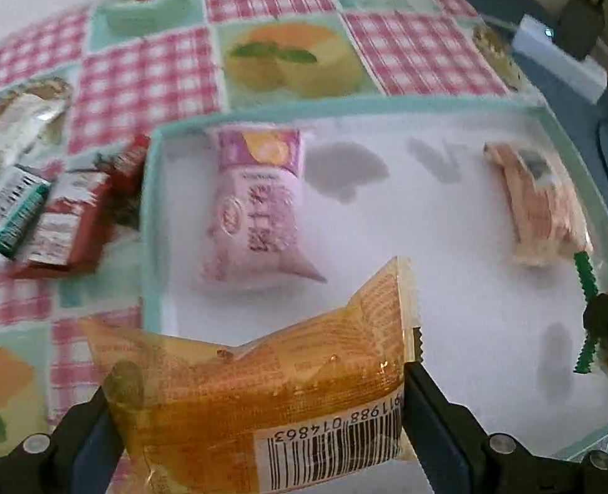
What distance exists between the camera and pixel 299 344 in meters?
0.101

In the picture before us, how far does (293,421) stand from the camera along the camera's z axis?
9.0 centimetres

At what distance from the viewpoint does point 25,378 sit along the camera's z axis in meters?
0.171

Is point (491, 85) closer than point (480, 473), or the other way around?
point (480, 473)

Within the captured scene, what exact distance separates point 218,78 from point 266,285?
181 mm

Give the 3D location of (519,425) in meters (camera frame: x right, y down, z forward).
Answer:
(0.123, 0.096, 0.173)

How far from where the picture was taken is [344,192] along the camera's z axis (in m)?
0.229

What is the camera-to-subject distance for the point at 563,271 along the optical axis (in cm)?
21.5

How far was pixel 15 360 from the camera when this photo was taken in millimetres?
175

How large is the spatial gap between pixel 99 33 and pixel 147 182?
8.95 inches

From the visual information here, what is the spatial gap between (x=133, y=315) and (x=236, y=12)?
282 mm

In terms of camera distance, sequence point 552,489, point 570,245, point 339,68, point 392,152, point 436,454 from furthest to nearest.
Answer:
point 339,68 → point 392,152 → point 570,245 → point 436,454 → point 552,489

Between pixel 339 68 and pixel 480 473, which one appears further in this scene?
pixel 339 68

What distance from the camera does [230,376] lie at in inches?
3.52

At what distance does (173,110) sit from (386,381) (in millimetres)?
241

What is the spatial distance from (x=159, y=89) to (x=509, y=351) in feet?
0.989

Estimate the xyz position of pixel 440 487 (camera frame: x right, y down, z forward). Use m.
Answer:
(0.034, 0.056, 0.074)

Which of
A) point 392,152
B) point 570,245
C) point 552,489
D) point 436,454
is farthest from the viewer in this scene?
point 392,152

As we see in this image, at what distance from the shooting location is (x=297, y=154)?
204 mm

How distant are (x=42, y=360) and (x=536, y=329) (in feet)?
0.961

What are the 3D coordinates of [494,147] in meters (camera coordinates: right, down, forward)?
(0.131, -0.068, 0.233)

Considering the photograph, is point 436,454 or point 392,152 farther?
point 392,152

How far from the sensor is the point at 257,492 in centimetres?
8.9
